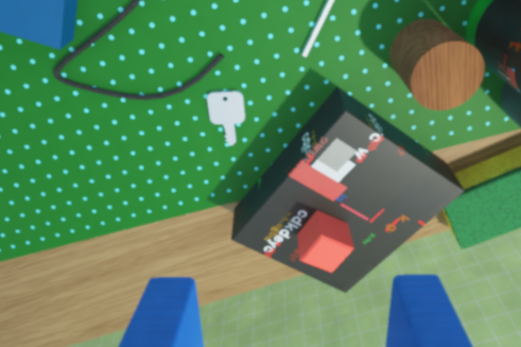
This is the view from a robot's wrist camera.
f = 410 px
I need to line up with the box at pixel (346, 187). How far sideways, in inches? -> 1.6 in to the right
Self-check: in my camera frame, up or down to aim at the driver bit at pixel (325, 12)? -> up
Give the end-effector-frame move to the cylinder at pixel (436, 64), all three parts. Use inches. -> 3.5 in to the right; 0.7 in up; 7.0 in forward
From the wrist camera, does the block at pixel (325, 241) show up left or right of the gripper? -> right
how far forward must the claw go to be level with the block at pixel (325, 241)
Use inches. -> 6.9 in
Please estimate how far the key at pixel (226, 110) lies ahead of the gripper tips along its pointing axis. Use inches. -> 8.9 in
